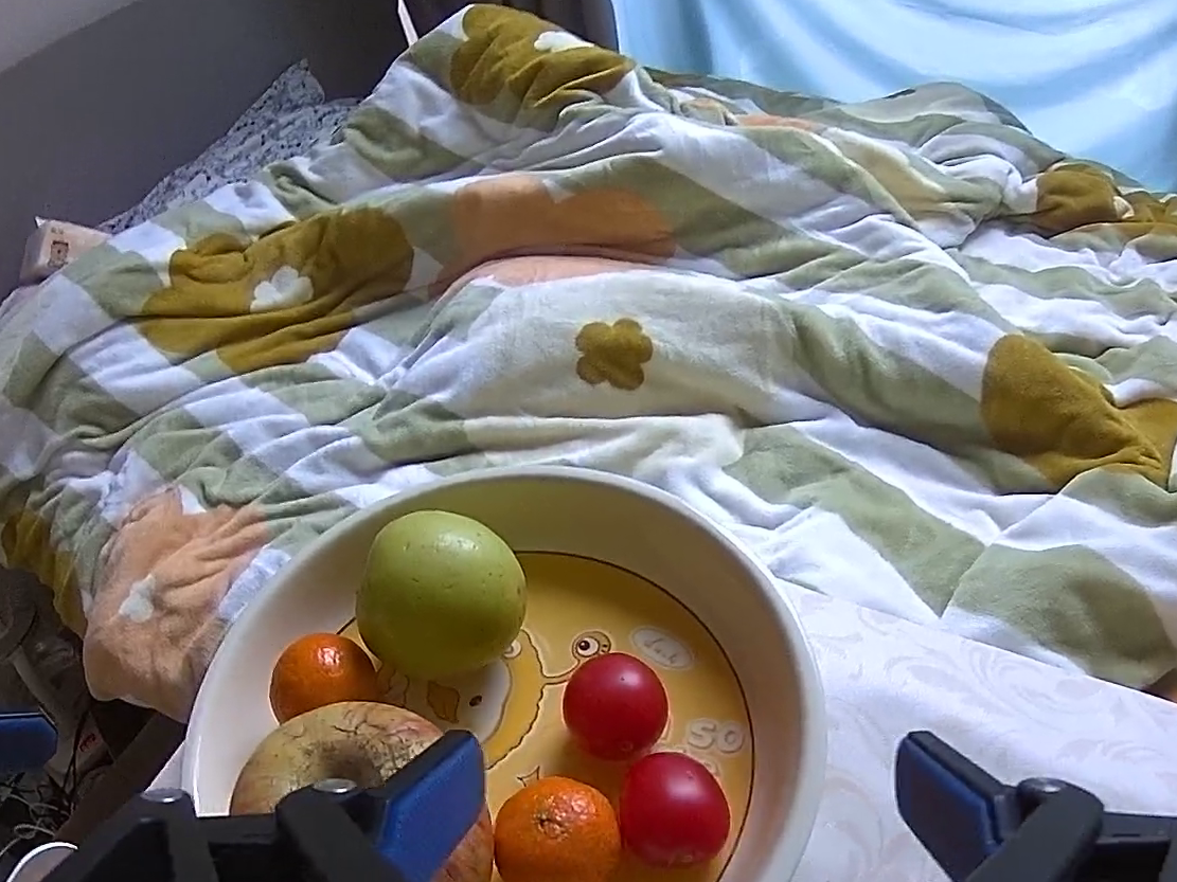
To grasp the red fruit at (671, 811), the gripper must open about 3 centimetres.
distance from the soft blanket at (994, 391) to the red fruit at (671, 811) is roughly 47 centimetres
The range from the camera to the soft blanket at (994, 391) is 55 centimetres.
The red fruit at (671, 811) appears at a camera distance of 20 centimetres.
